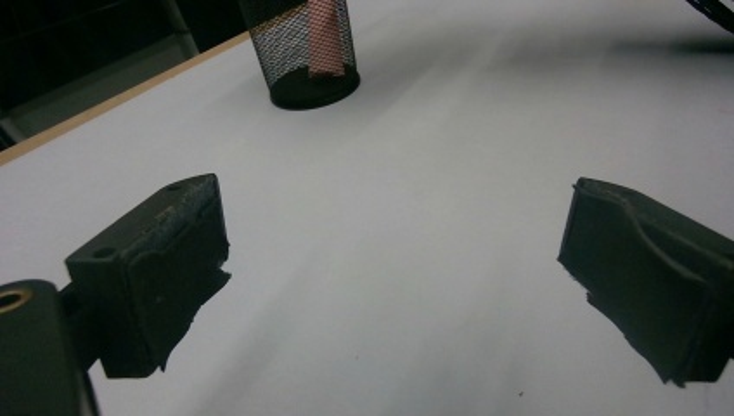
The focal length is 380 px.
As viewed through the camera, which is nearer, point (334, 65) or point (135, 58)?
point (334, 65)

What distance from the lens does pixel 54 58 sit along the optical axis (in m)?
1.43

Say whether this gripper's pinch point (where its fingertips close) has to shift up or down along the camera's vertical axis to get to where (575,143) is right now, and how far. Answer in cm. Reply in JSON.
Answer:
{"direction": "up", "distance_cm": 4.2}

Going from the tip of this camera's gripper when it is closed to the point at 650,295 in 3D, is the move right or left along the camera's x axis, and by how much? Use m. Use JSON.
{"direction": "right", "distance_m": 0.041}

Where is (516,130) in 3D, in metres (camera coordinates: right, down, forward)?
(0.100, -0.052, 0.250)

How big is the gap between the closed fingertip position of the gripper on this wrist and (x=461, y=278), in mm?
72

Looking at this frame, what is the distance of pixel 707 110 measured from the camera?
9.28 inches

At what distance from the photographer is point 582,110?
25.8 cm

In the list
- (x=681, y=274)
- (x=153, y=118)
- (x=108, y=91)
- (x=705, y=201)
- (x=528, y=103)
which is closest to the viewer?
(x=681, y=274)

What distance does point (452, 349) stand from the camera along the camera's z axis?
14.4cm

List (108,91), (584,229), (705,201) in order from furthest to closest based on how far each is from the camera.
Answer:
(108,91)
(705,201)
(584,229)

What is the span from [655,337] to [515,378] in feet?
0.25

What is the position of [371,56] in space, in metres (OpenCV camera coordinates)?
(0.004, -0.157, 0.388)

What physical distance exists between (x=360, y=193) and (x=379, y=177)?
0.02 m

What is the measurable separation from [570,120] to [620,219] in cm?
20.7

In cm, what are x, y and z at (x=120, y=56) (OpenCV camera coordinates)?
(-104.8, -64.5, 158.2)

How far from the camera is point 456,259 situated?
17.7 cm

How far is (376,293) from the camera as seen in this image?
0.557ft

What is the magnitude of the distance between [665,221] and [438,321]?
0.332 ft

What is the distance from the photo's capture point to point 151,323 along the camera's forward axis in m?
0.07

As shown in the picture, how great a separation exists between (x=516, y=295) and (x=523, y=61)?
0.25 meters

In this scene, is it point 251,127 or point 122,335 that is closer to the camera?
point 122,335

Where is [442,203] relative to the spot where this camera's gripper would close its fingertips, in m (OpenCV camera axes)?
(0.032, -0.004, 0.096)

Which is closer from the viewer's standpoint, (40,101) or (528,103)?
(528,103)

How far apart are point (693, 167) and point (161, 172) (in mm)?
337

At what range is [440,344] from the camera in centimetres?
14.7

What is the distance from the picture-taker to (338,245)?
197mm
